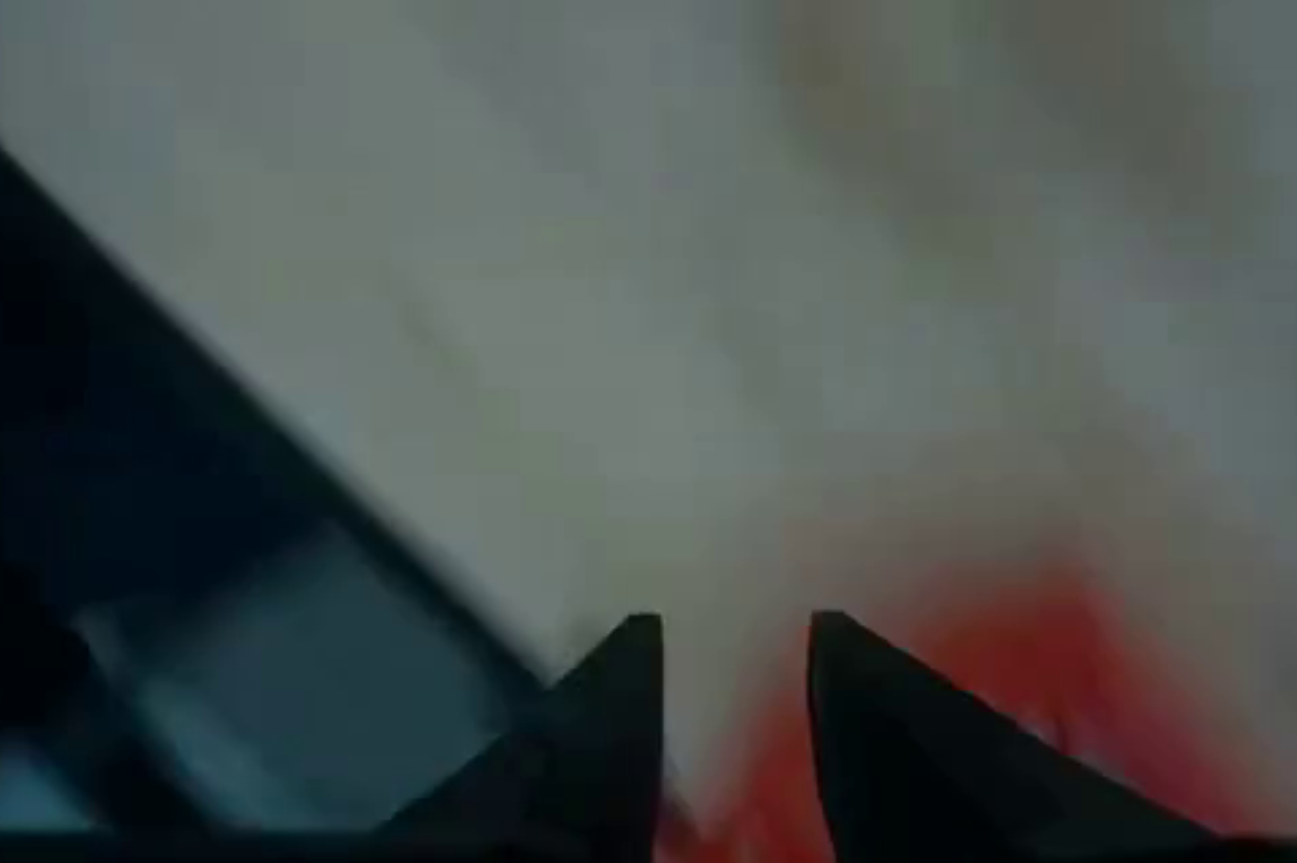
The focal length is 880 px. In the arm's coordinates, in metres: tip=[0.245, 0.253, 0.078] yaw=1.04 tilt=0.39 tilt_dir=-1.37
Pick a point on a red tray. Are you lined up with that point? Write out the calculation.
Red tray: at (1034, 648)
Going straight down, the gripper lands at: (835, 347)
Offset right in the image ≈ 0.052 m
Offset up in the image ≈ -0.066 m
Image right, in the arm's axes = (cos(yaw), sin(yaw)) = (cos(1.04), sin(1.04)) = (0.506, 0.862)
Image up, in the arm's axes = (-sin(yaw), cos(yaw)) = (-0.862, 0.506)
Move = offset right × image right + offset up × image up = 0.052 × (0.506, 0.862) + (-0.066) × (-0.862, 0.506) = (0.083, 0.011) m
Target = tip + move = (0.245, 0.253) + (0.083, 0.011) = (0.328, 0.264) m
Distance to move = √(0.083² + 0.011²) = 0.084 m
Lined up (within 0.02 m)? 0.084 ≥ 0.02, so no
